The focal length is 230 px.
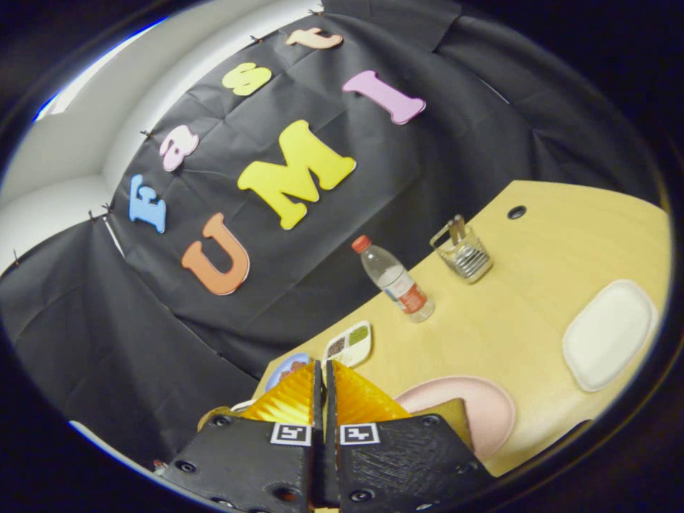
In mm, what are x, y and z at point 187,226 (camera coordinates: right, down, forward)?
(-661, -149, 818)

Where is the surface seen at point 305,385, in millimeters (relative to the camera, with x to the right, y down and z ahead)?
(-19, 81, 106)

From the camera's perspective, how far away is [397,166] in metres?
0.722

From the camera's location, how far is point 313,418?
0.074 metres

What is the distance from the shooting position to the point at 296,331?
0.905 meters

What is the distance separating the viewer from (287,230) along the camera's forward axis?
81.7 centimetres

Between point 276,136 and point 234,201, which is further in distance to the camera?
point 234,201

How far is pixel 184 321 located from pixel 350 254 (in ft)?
2.811

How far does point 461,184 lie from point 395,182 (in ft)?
0.853

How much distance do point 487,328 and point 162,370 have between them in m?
1.155

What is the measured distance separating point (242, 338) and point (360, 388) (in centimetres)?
98.3

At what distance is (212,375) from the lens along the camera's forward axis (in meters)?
0.776

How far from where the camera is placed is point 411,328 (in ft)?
1.514

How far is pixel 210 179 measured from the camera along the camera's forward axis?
763mm

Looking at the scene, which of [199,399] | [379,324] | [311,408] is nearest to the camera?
[311,408]

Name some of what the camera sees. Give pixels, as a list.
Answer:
- pink plate [491, 407]

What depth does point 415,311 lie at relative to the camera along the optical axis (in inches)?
17.54

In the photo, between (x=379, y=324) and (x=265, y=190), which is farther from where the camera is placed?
(x=265, y=190)
